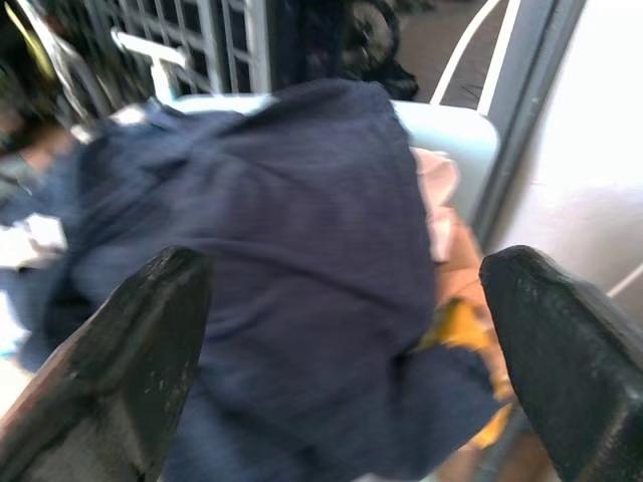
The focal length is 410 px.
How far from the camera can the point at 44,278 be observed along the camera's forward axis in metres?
0.216

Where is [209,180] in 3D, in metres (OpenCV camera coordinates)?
(-0.064, -0.031, 0.230)

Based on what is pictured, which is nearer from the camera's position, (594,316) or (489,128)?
(594,316)

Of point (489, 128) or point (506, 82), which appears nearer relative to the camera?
point (489, 128)

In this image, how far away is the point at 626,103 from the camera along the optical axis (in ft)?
2.214

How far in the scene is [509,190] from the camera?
855 mm

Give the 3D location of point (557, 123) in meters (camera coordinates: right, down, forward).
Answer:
(0.434, -0.208, 0.757)

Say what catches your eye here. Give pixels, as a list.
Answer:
- dark navy garment (290, 221)

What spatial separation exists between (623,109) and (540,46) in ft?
0.571

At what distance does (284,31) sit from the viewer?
107.7cm

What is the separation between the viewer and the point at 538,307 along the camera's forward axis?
0.256ft

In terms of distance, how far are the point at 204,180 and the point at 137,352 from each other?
179 millimetres

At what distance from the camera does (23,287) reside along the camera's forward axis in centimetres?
21.3

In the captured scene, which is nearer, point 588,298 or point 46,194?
point 588,298

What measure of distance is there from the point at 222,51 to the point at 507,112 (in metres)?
0.821

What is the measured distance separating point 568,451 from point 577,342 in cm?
2.1

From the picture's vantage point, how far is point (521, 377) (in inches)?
3.38

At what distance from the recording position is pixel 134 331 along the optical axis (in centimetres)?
6.5
